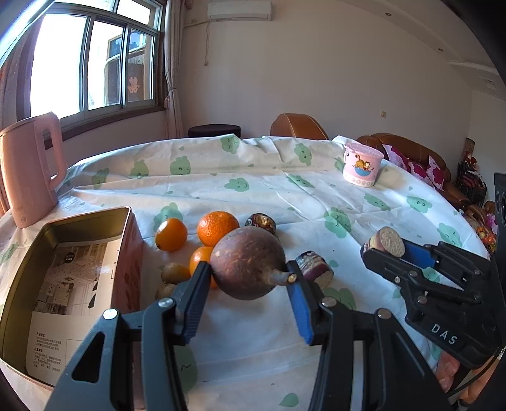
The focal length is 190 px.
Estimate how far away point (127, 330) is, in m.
0.061
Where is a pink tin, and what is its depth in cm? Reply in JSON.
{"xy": [362, 160], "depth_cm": 36.0}
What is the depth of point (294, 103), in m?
2.098
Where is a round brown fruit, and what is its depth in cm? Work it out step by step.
Location: (248, 257)
Edge pixels: (215, 278), (282, 246)
Size in the image = √((282 - 215)² + (278 - 246)²) = 74 px
Real size ≈ 4.5 cm
Distance from the camera = focal length × real size / size in the image = 190 × 4.5 / 74 = 11.6 cm
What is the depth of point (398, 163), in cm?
166.3
